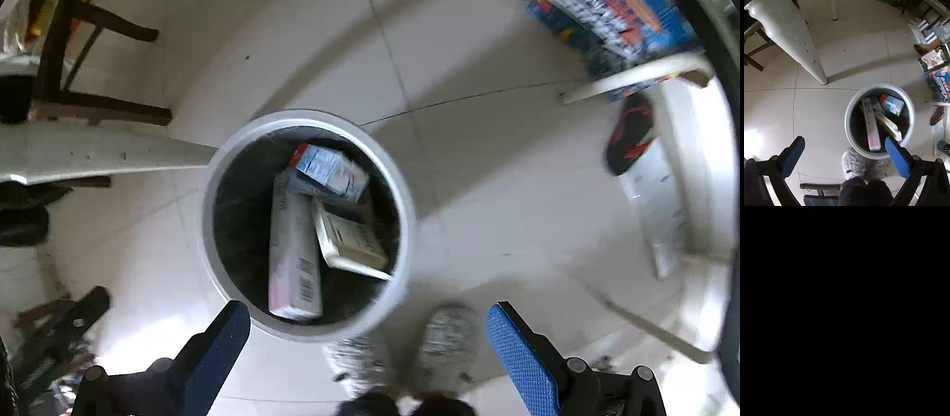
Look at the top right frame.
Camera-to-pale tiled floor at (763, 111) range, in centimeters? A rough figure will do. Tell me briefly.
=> The pale tiled floor at (763, 111) sits about 55 centimeters away.
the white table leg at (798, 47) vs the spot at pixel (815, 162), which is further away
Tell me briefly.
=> The spot at pixel (815, 162) is deeper.
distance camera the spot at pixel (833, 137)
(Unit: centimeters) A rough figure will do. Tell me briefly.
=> About 54 centimeters.
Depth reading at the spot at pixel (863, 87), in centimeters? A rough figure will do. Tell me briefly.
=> Somewhere near 58 centimeters.
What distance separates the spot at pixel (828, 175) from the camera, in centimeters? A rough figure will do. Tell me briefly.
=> Somewhere near 51 centimeters.
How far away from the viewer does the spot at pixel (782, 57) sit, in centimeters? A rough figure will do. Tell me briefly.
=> It's 59 centimeters away.
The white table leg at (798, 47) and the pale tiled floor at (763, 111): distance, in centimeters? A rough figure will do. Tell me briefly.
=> About 66 centimeters, straight-line.
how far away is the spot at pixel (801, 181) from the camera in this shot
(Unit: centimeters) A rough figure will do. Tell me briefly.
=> That's 50 centimeters.
